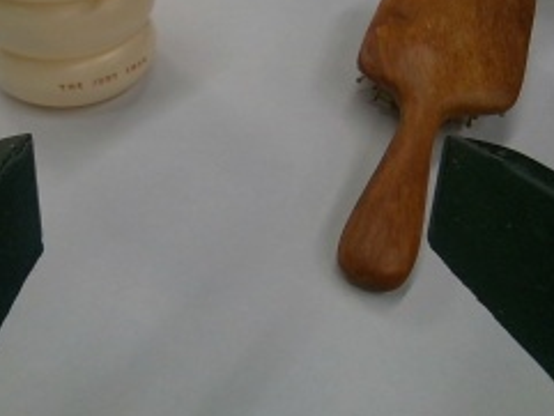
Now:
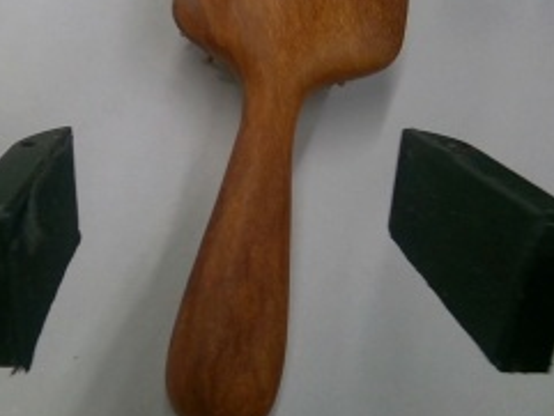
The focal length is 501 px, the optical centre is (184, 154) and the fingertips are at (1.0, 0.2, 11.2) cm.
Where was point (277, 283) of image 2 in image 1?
[417, 208]
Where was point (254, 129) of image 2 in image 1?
[408, 127]
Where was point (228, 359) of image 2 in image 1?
[383, 238]
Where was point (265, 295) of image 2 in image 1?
[409, 212]
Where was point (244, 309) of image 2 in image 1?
[395, 215]
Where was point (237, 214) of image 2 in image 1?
[394, 168]
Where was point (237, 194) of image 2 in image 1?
[395, 159]
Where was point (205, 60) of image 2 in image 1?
[371, 100]
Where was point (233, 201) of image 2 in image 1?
[391, 161]
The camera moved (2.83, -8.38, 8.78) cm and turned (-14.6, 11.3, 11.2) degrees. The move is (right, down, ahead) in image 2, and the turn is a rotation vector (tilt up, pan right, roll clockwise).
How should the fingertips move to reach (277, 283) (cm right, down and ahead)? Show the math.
Same point in image 1: (417, 208)
Lens distortion: small
Corrected for the turn = (417, 208) rotated by (14.6, -11.3, -11.2) degrees = (302, 46)
Shift in y = 46 - 283 = -237 px
Pixels from centre = 46 - 154 = -108 px
Depth = (focal length · move down - pixels from centre · move ahead) / shift = (501 · (-8.38) - (-108) · 8.78) / (-237) = (-4198.38 - (-948.24)) / (-237) = -3250.14 / (-237) = 13.7 cm
Right of the camera = (x - centre x) · depth / focal length = (277 - 184) · 13.7 / 501 = 2.5 cm
Down from the camera = (y - centre y) · depth / focal length = (283 - 154) · 13.7 / 501 = 3.5 cm
From the fingertips = (right, down, depth) - fingertips = (2.5, 3.5, 13.7) - (1.0, 0.2, 11.2) = (1.5, 3.3, 2.5) cm
Between the fingers? no
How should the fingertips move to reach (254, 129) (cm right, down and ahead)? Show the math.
Same point in image 1: (408, 127)
Lens distortion: small
Corrected for the turn = (408, 127) rotated by (14.6, -11.3, -11.2) degrees = (285, -33)
Shift in y = -33 - 129 = -162 px
Pixels from centre = -33 - 154 = -187 px
Depth = (focal length · move down - pixels from centre · move ahead) / shift = (501 · (-8.38) - (-187) · 8.78) / (-162) = (-4198.38 - (-1641.86)) / (-162) = -2556.52 / (-162) = 15.8 cm
Right of the camera = (x - centre x) · depth / focal length = (254 - 184) · 15.8 / 501 = 2.2 cm
Down from the camera = (y - centre y) · depth / focal length = (129 - 154) · 15.8 / 501 = -0.8 cm
From the fingertips = (right, down, depth) - fingertips = (2.2, -0.8, 15.8) - (1.0, 0.2, 11.2) = (1.2, -1.0, 4.6) cm
Between the fingers? no
